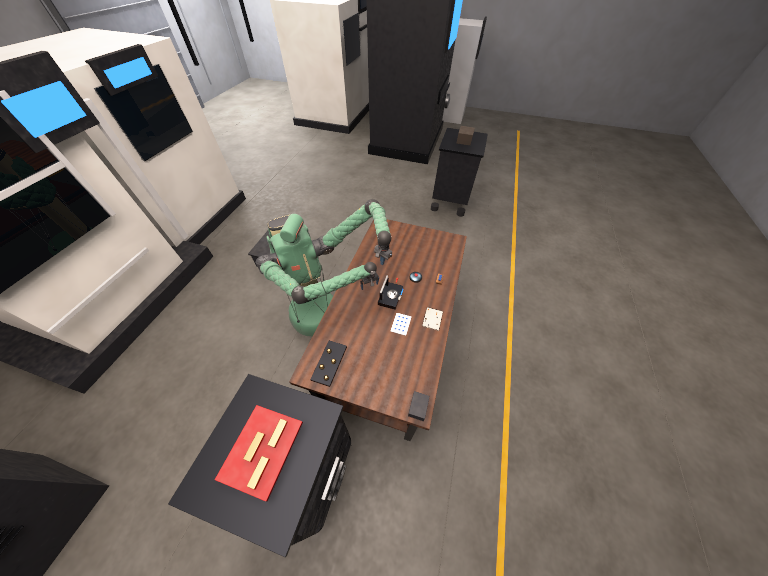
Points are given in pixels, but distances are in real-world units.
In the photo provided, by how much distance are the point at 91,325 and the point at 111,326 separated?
0.574 feet

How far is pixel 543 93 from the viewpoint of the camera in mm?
6190

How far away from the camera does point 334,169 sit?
501.9 centimetres

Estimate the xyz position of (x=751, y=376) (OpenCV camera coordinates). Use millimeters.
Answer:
(3670, 884, 2813)

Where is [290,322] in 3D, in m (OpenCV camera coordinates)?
(-1.033, 0.381, 3.112)

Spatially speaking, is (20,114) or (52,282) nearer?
(20,114)

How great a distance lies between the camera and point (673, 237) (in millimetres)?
4053

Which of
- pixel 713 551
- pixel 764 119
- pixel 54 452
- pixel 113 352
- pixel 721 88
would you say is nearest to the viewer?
pixel 713 551

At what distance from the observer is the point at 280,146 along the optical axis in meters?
5.493

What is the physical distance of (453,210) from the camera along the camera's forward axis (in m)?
4.357

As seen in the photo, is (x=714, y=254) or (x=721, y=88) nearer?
(x=714, y=254)

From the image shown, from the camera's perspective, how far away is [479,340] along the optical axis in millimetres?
3012

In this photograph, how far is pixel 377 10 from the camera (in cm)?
378.9

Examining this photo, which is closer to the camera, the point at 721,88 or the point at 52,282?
the point at 52,282

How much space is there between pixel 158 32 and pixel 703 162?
10.598m

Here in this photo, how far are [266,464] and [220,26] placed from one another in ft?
30.656

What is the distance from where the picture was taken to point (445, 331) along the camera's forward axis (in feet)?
6.927

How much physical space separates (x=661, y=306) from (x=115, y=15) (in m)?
9.134

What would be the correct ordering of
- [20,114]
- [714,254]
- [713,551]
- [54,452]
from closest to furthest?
[20,114] → [713,551] → [54,452] → [714,254]

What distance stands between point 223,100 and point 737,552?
33.713ft

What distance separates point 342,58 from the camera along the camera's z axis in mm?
4896

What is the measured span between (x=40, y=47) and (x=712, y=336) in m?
7.338

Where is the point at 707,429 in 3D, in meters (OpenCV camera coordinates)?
(2.883, 1.261, 2.511)
